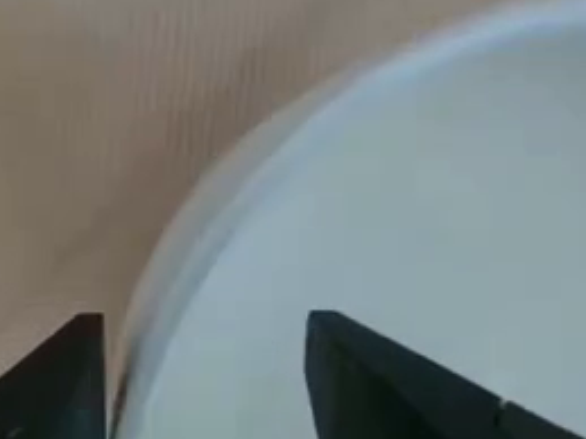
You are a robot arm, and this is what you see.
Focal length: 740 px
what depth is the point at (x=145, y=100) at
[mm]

164 mm

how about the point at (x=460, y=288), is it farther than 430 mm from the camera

no

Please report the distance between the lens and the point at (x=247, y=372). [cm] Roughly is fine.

16 cm

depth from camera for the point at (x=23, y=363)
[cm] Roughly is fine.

8 cm

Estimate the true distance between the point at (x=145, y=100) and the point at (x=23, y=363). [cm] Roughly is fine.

9 cm

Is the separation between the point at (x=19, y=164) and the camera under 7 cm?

no

